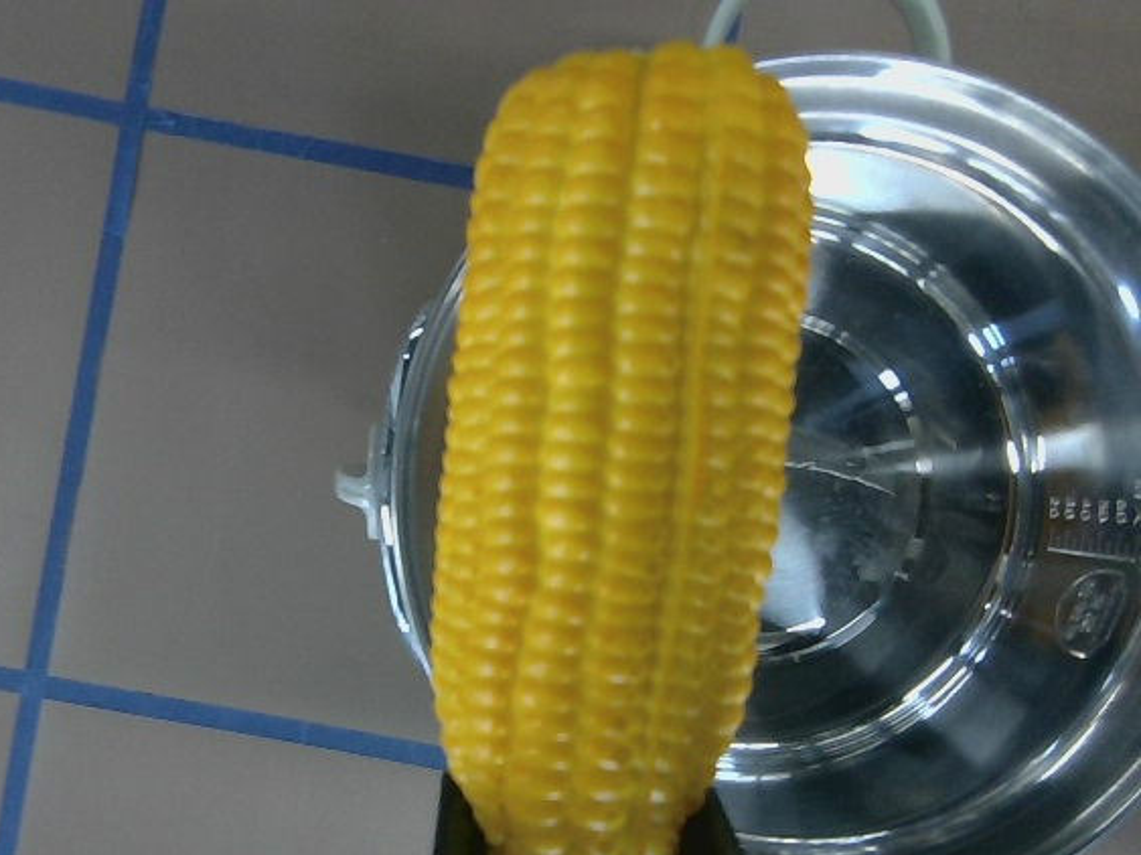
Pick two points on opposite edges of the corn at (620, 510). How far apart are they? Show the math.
True size ≈ 4.9 cm
Edges: (442, 489), (774, 528)
Size in pixels = √((774 − 442)² + (528 − 489)²) = 334 px
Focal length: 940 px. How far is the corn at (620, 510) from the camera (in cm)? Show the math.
Distance = focal length × true size ÷ size in pixels = 940 × 4.9 ÷ 334 = 13.8 cm
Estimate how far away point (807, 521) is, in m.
0.353
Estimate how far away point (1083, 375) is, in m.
0.290
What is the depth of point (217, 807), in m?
0.398
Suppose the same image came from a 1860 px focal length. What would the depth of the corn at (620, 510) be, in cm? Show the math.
Distance = focal length × true size ÷ size in pixels = 1860 × 4.9 ÷ 334 = 27.3 cm
